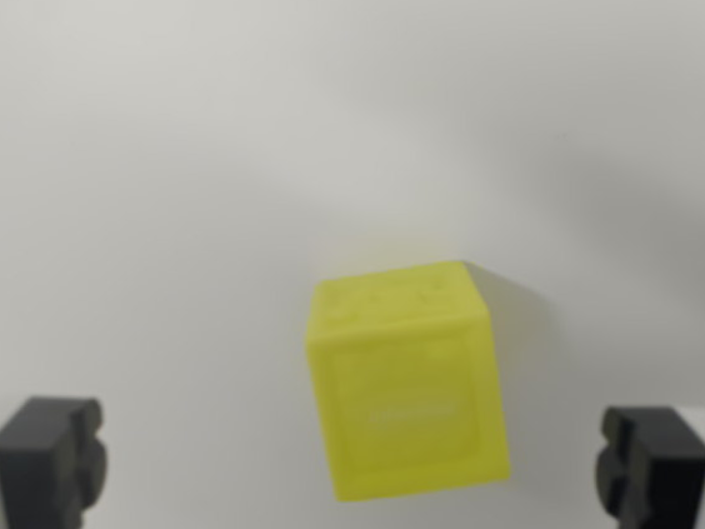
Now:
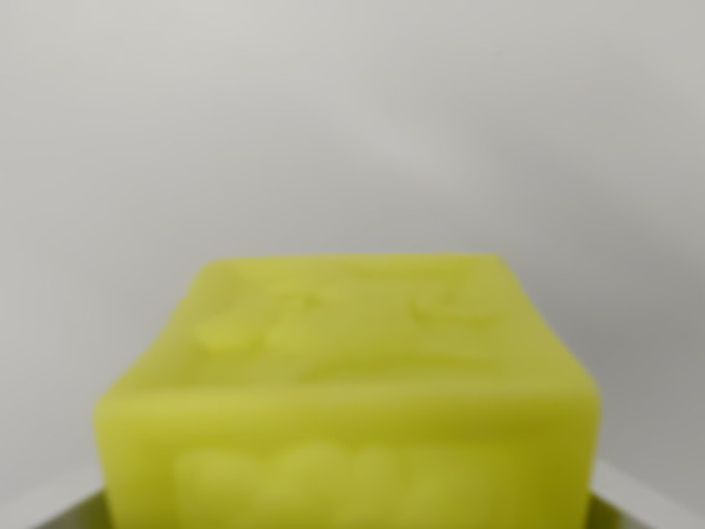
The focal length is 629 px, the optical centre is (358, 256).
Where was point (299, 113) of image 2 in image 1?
[312, 244]
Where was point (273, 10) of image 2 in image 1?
[259, 123]
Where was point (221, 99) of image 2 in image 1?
[210, 242]
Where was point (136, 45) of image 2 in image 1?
[91, 193]
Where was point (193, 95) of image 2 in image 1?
[173, 243]
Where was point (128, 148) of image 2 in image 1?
[100, 320]
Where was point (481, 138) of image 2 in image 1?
[559, 242]
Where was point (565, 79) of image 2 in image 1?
[664, 152]
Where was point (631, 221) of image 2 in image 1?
out of view
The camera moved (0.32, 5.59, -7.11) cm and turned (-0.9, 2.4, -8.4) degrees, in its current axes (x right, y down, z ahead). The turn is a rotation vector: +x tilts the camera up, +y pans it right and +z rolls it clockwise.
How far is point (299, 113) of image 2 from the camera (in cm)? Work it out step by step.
Same point in image 1: (312, 244)
Lens distortion: small
With the camera's turn undone = (312, 244) rotated by (0.9, -2.4, 8.4) degrees = (288, 226)
Disparity in y = 226 − 113 = 113 px
Pixels from centre = 226 − 256 = -30 px
Depth = (focal length × move down − pixels from centre × move ahead) / disparity = (629 × 5.59 − (-30) × (-7.11)) / 113 = (3516.11 − 213.3) / 113 = 3302.81 / 113 = 29.2 cm
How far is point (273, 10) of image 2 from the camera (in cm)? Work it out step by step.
Same point in image 1: (259, 123)
Lens distortion: small
With the camera's turn undone = (259, 123) rotated by (0.9, -2.4, 8.4) degrees = (253, 97)
Disparity in y = 97 − 10 = 87 px
Pixels from centre = 97 − 256 = -159 px
Depth = (focal length × move down − pixels from centre × move ahead) / disparity = (629 × 5.59 − (-159) × (-7.11)) / 87 = (3516.11 − 1130.49) / 87 = 2385.62 / 87 = 27.4 cm
